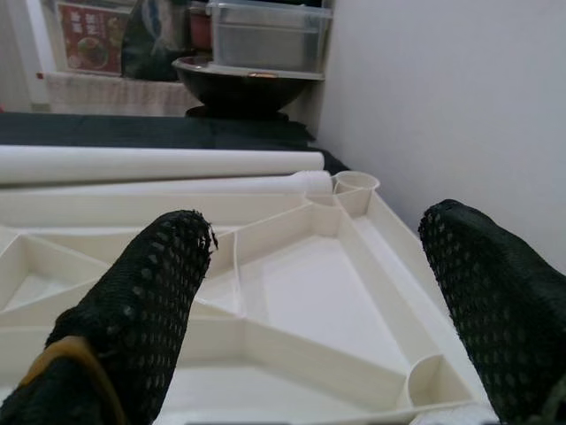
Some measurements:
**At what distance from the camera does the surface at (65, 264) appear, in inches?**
10.3in.

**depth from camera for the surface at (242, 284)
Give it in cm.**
27.8cm.

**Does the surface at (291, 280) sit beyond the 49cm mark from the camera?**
Nope.

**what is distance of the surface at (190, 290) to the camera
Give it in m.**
0.085m.

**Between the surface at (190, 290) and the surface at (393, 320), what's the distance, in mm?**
196mm.

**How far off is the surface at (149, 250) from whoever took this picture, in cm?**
7.3cm.

